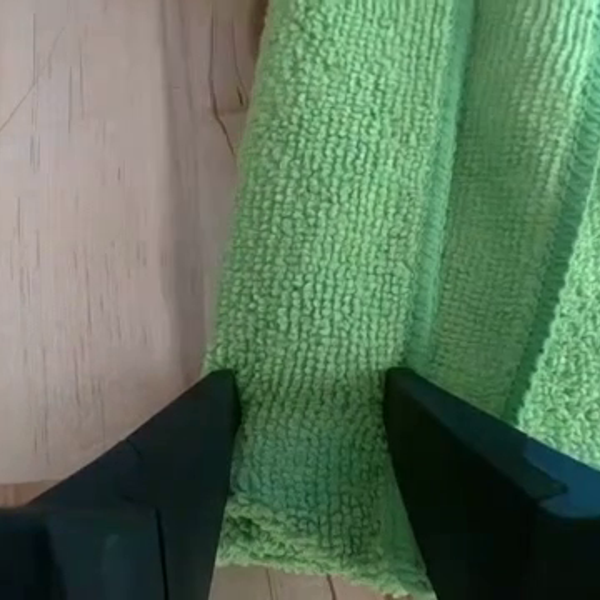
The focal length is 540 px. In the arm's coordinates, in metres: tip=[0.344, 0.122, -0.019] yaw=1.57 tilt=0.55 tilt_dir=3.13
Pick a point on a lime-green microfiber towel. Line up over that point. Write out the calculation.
Lime-green microfiber towel: at (510, 232)
Going straight down, the gripper lands at: (314, 394)
Gap right in the image ≈ 0.041 m
Gap up in the image ≈ 0.033 m
Image right, in the arm's axes = (cos(yaw), sin(yaw)) = (cos(1.57), sin(1.57)) = (0.001, 1.000)
Image up, in the arm's axes = (-sin(yaw), cos(yaw)) = (-1.000, 0.001)
Move = gap right × image right + gap up × image up = 0.041 × (0.001, 1.000) + 0.033 × (-1.000, 0.001) = (-0.033, 0.041) m
Goal = tip + move = (0.344, 0.122) + (-0.033, 0.041) = (0.311, 0.163) m
Distance to move = √((-0.033)² + 0.041²) = 0.053 m
Lined up to begin with (within 0.02 m)? 0.053 ≥ 0.02, so no
